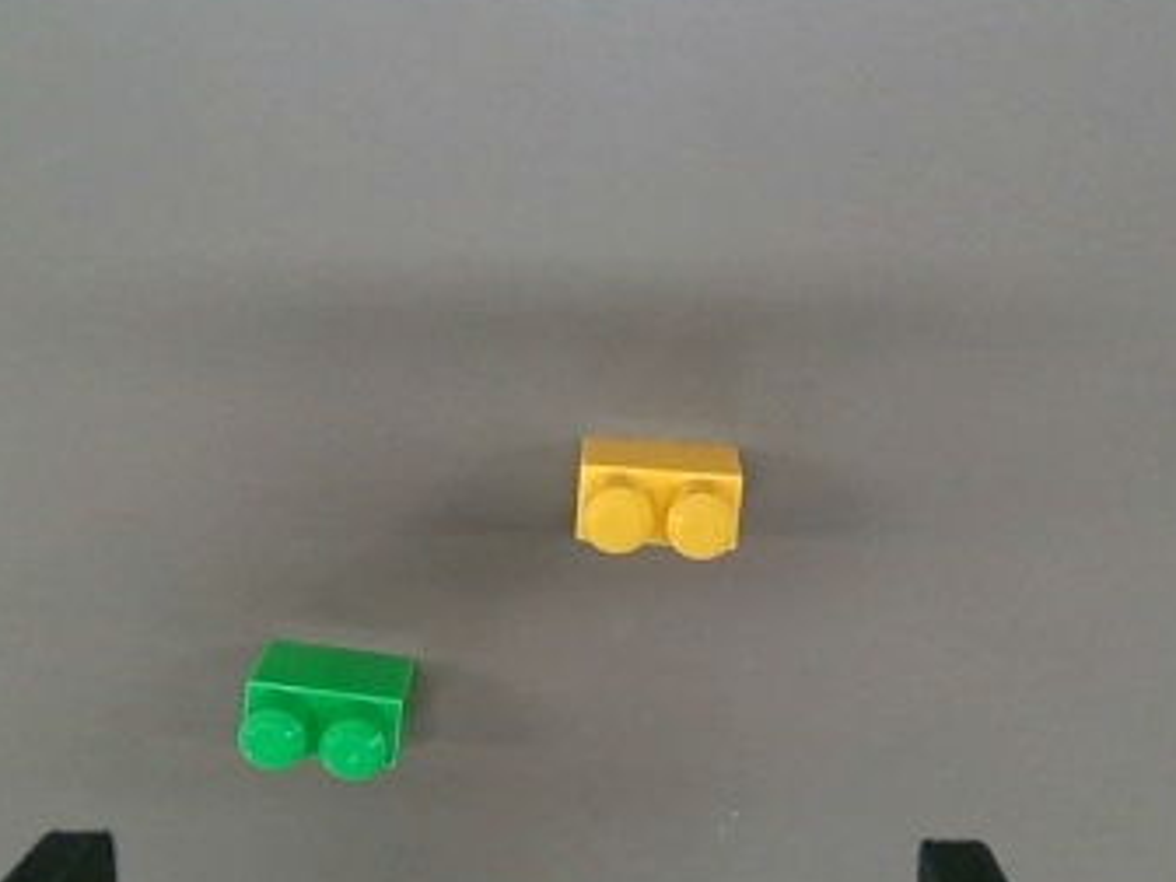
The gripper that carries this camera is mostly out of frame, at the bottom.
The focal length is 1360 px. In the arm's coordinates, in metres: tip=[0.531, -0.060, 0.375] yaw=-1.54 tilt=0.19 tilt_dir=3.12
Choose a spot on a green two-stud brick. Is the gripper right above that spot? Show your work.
Green two-stud brick: at (337, 705)
Going straight down, the gripper lands at: (591, 248)
Offset right in the image ≈ -0.103 m
Offset up in the image ≈ -0.172 m
Image right, in the arm's axes = (cos(yaw), sin(yaw)) = (cos(-1.54), sin(-1.54)) = (0.031, -1.000)
Image up, in the arm's axes = (-sin(yaw), cos(yaw)) = (1.000, 0.031)
Move = offset right × image right + offset up × image up = -0.103 × (0.031, -1.000) + (-0.172) × (1.000, 0.031) = (-0.175, 0.098) m
New position = tip + move = (0.531, -0.060) + (-0.175, 0.098) = (0.356, 0.038) m
Distance to move = √((-0.175)² + 0.098²) = 0.201 m
Lined up (within 0.02 m)? 0.201 ≥ 0.02, so no
